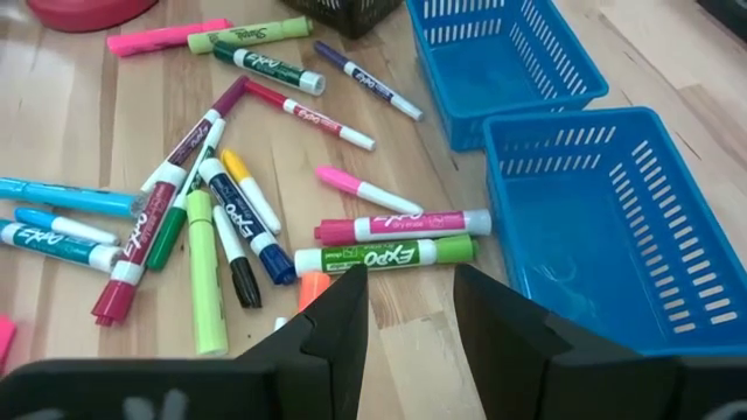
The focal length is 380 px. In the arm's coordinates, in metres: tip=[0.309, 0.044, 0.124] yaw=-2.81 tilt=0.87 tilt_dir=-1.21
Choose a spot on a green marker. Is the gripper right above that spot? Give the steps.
Green marker: pixel (385, 253)
Where the gripper would land: (401, 355)
Error right in the image ≈ -0.009 m
Error up in the image ≈ 0.061 m
Image right, in the arm's axes = (cos(yaw), sin(yaw)) = (cos(-2.81), sin(-2.81)) = (-0.946, -0.326)
Image up, in the arm's axes = (-sin(yaw), cos(yaw)) = (0.326, -0.946)
Move = error right · image right + error up · image up = -0.009 · (-0.946, -0.326) + 0.061 · (0.326, -0.946) = (0.028, -0.055) m
New position = tip + move = (0.309, 0.044) + (0.028, -0.055) = (0.337, -0.011) m
Distance to move = √(0.028² + (-0.055)²) = 0.062 m
Lined up (within 0.02 m)? 0.062 ≥ 0.02, so no
